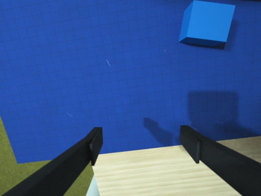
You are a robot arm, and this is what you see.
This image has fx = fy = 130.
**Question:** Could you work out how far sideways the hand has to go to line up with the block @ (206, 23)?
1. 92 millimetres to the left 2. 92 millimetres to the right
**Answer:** 2

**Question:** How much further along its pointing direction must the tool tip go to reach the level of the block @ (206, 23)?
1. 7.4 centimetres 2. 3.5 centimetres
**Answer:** 1

